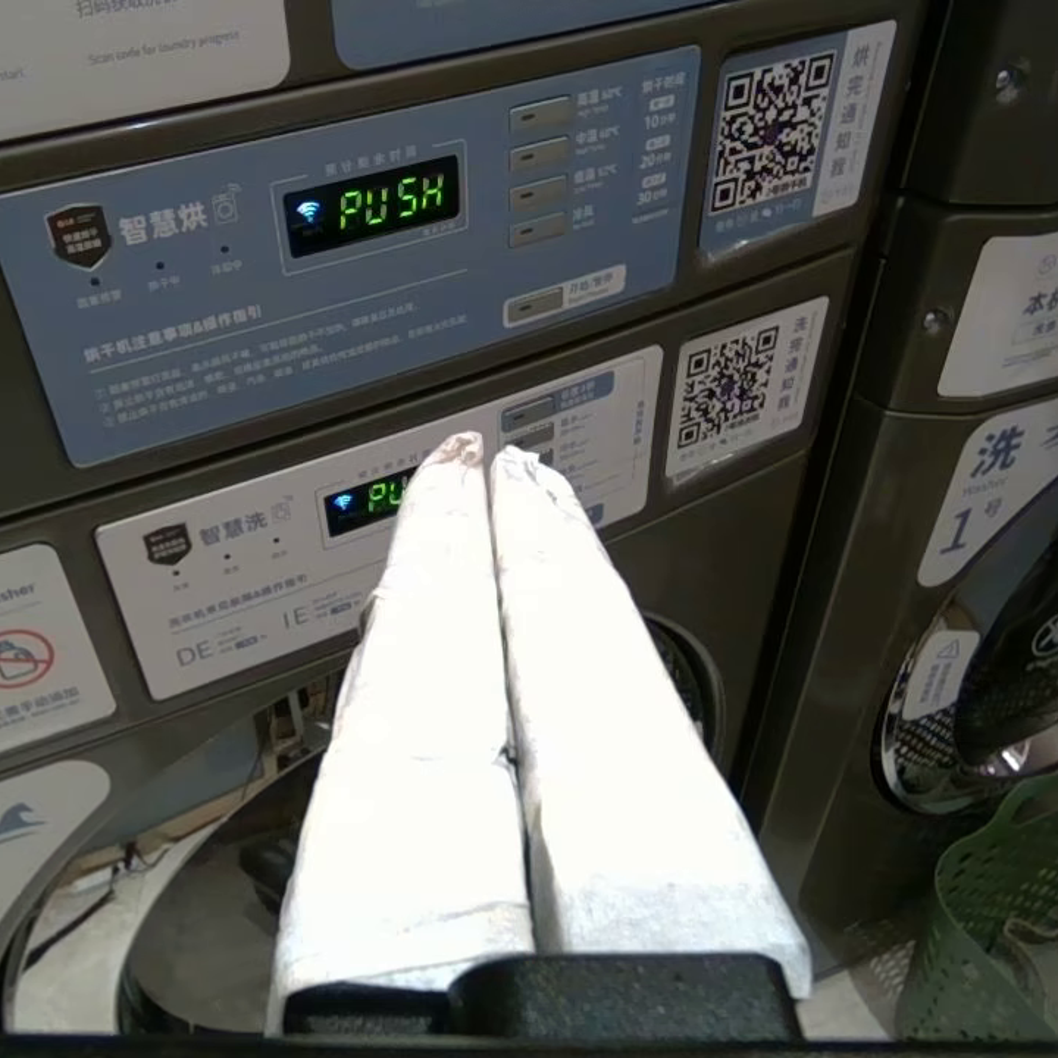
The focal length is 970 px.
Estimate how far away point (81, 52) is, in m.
0.29
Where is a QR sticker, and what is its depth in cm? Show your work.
Location: (772, 115)
Edge pixels: (764, 202), (780, 62)
Size in the image = √((780 - 764)² + (202 - 62)²) = 141 px
Actual size ≈ 6.1 cm
Distance = focal length · actual size / size in the image = 970 · 6.1 / 141 = 42.0 cm
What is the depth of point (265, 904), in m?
0.62
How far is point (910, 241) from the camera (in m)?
0.56
